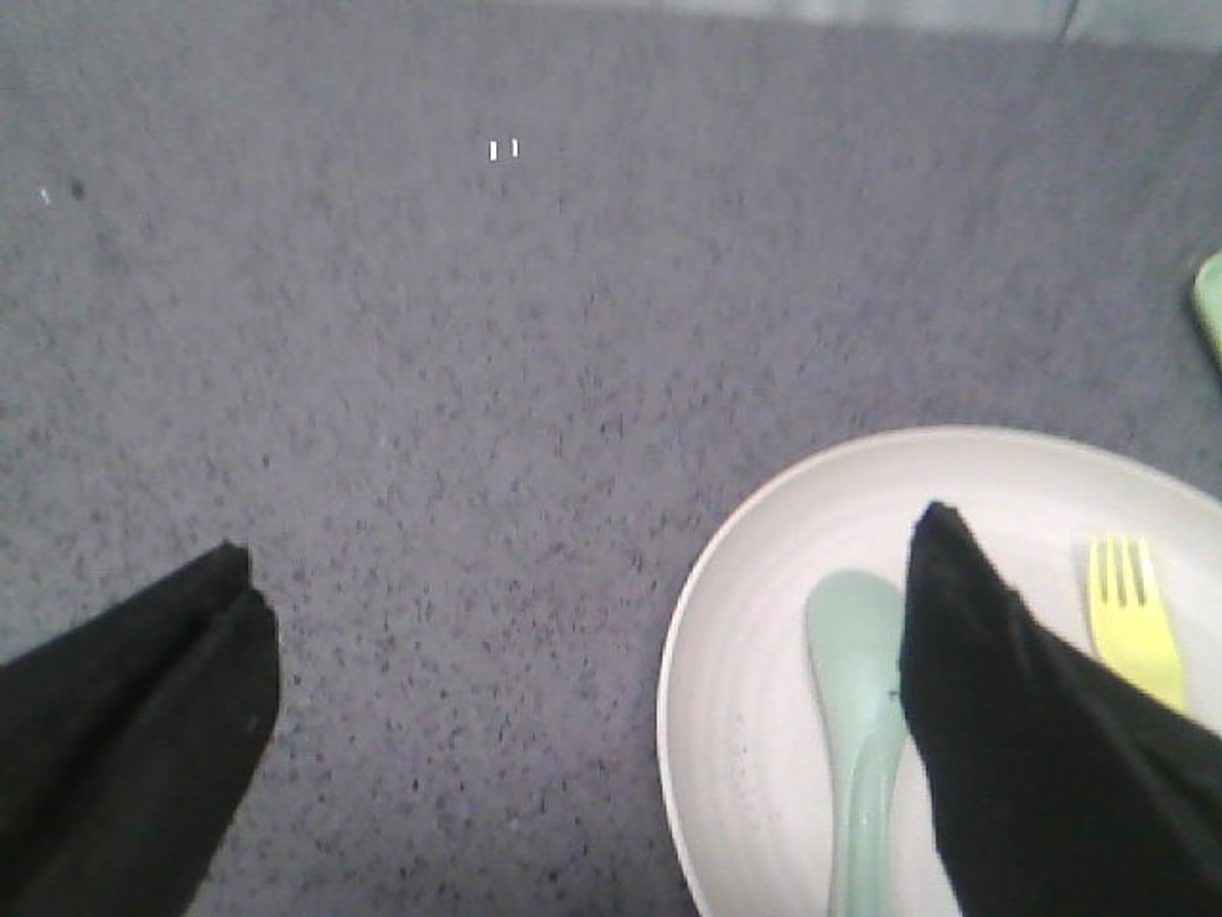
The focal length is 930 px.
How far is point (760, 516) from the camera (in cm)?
31.8
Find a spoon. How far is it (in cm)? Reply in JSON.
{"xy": [854, 652], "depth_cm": 29.8}
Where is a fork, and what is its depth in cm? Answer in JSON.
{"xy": [1129, 616], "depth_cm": 32.0}
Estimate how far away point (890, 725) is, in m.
0.287
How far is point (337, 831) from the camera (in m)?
0.273
